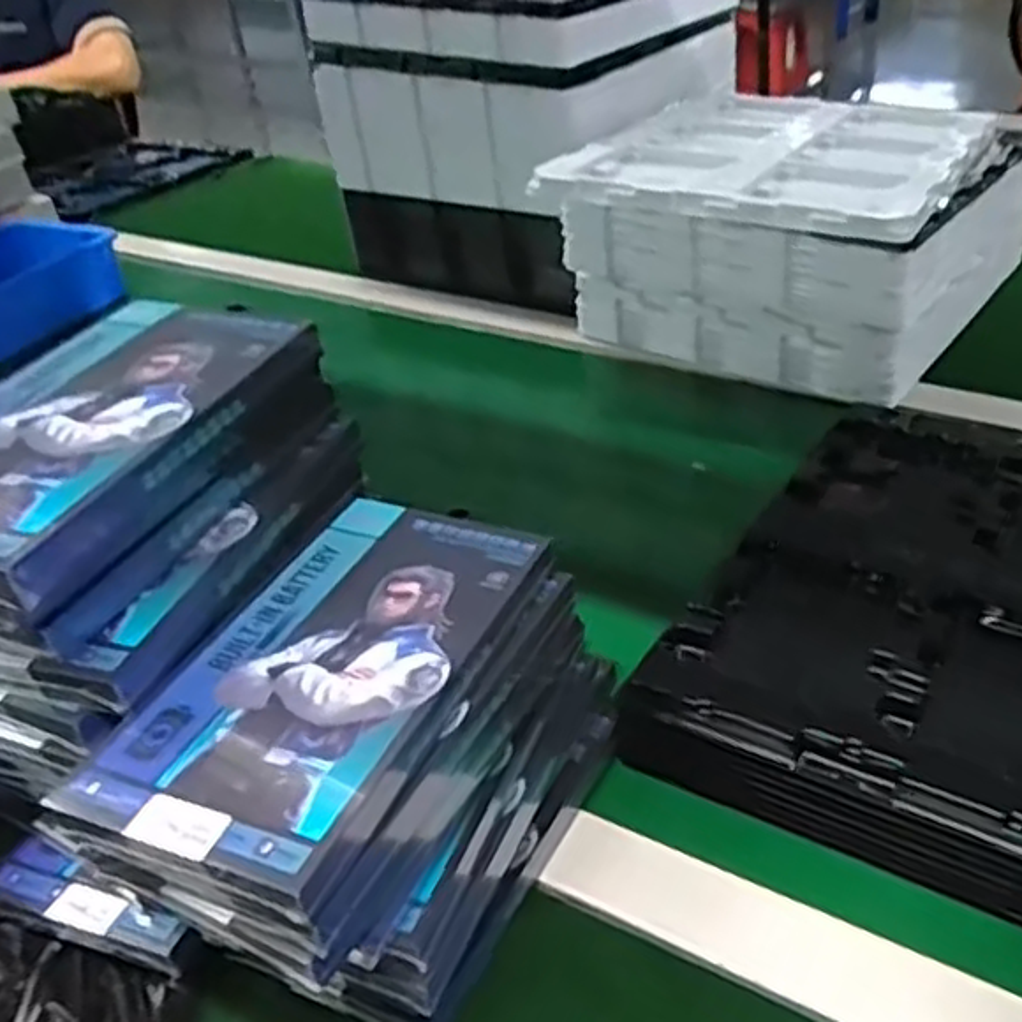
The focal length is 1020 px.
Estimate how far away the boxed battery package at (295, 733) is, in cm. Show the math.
Opposite edges: (162, 882), (523, 534)
Physical size ~ 17.7 cm
Size in pixels = sqrt((523 - 162)**2 + (882 - 534)**2) = 501 px
Depth = focal length * physical size / size in pixels = 1020 * 17.7 / 501 = 36.0 cm
